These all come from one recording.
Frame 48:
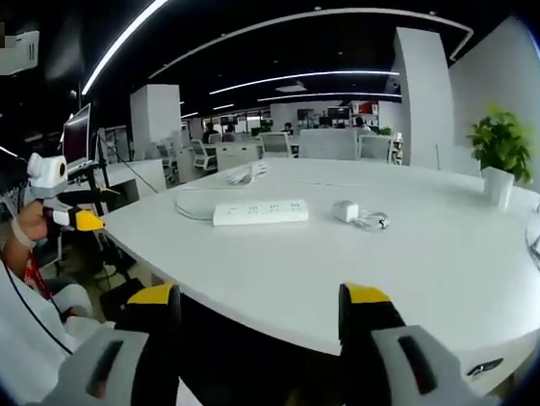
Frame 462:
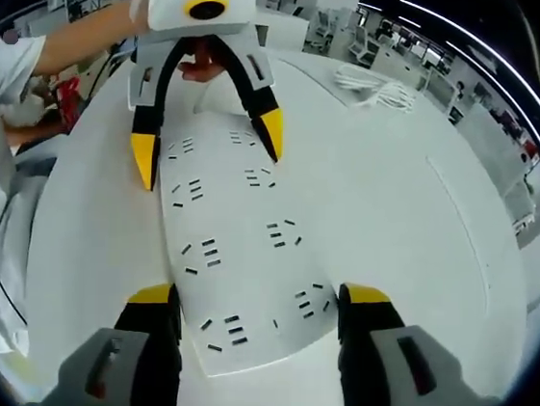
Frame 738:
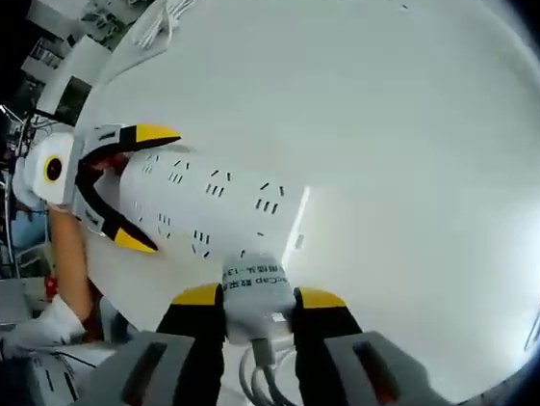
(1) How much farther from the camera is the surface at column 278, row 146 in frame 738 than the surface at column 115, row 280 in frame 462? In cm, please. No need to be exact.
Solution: 7cm
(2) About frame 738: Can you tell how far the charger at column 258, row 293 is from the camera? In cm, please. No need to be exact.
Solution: 9cm
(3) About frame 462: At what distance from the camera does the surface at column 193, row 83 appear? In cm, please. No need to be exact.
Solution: 26cm
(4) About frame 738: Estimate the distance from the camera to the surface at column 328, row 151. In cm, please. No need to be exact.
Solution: 17cm
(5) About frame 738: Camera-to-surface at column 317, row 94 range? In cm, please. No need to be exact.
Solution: 17cm
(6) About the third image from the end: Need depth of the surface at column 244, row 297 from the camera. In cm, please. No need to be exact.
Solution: 23cm
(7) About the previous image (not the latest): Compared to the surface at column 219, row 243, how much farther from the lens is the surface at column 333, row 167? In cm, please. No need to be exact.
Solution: 10cm
